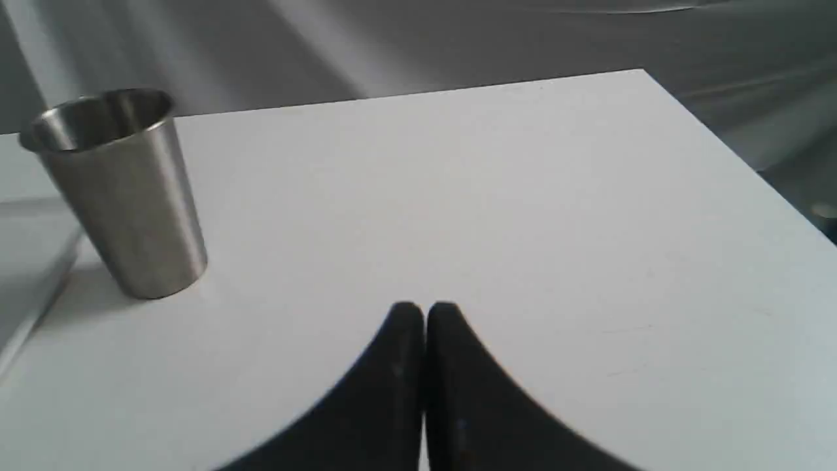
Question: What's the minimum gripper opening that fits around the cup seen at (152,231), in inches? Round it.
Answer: 3

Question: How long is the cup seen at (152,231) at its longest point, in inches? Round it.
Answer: 5

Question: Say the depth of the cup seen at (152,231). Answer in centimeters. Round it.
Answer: 38

